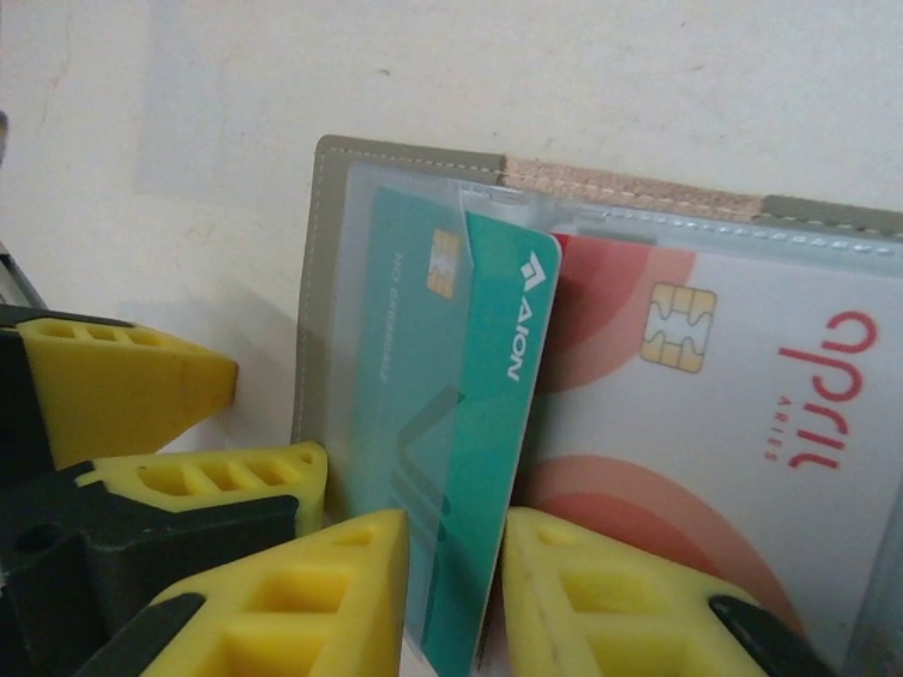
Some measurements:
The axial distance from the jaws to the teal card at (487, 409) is 0.7 cm.
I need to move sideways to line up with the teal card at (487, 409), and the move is 0.5 cm to the right.
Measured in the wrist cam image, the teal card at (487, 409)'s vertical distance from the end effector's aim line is 2.1 cm up.
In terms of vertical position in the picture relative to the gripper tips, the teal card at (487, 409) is further up.
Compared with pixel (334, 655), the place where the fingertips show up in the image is higher.
